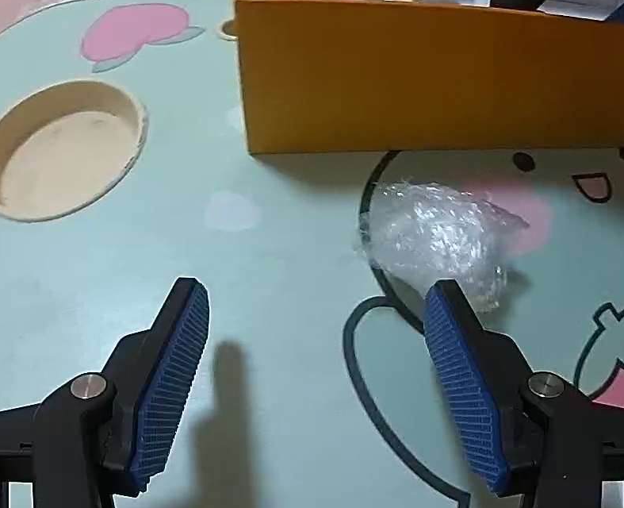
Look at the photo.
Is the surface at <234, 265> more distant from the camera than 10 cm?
yes
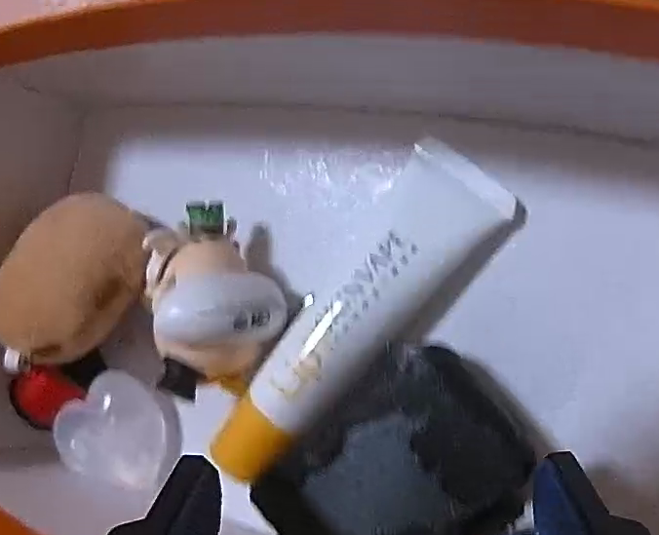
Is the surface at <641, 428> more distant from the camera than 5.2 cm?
yes
